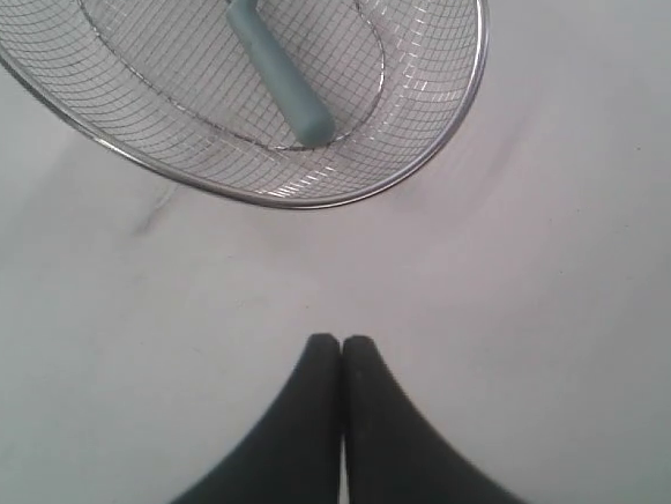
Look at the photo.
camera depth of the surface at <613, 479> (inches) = 13
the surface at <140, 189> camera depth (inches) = 13
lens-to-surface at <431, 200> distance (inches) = 14
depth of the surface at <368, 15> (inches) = 14
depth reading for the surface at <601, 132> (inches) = 14
